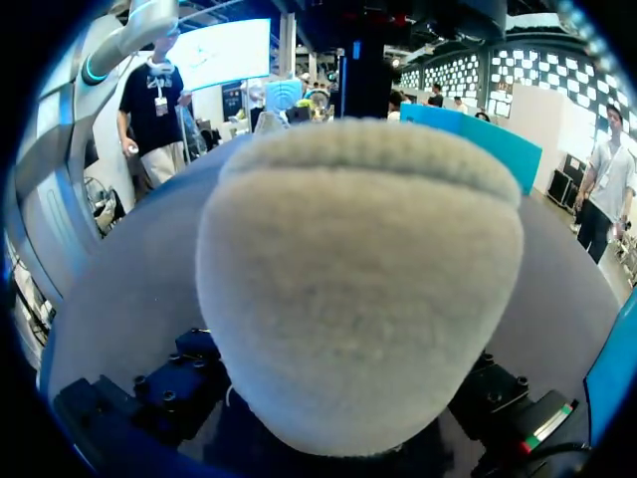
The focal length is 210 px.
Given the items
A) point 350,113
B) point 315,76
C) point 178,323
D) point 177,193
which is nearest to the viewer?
point 178,323

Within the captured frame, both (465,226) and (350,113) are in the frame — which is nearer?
(465,226)

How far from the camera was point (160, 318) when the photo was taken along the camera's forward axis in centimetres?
12.0

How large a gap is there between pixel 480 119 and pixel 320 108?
2.801 meters

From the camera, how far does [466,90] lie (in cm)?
389.2

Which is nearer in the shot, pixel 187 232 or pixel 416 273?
pixel 416 273

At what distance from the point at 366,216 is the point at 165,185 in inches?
20.36

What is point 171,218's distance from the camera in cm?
23.7

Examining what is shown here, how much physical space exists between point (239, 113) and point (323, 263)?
480.3 cm

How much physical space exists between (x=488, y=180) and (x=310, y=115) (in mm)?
2690

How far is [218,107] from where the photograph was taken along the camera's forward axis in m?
3.335

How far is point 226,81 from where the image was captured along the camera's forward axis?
1149mm

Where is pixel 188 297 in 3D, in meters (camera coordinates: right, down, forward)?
(-0.119, 0.043, 0.140)

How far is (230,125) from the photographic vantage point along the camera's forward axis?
3.471 meters

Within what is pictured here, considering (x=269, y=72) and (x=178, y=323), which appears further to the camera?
(x=269, y=72)

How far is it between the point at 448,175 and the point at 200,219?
0.912 feet

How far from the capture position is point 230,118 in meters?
3.505

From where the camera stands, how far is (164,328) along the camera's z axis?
11.4cm

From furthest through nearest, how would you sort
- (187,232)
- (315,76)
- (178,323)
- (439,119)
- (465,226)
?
(315,76) → (439,119) → (187,232) → (178,323) → (465,226)

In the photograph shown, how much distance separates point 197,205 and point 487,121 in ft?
1.740

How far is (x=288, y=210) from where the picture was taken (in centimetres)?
3.3

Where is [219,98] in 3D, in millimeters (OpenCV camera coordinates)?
(-2470, -3213, 3251)

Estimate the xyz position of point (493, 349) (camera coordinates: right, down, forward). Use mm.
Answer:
(117, 75, 104)
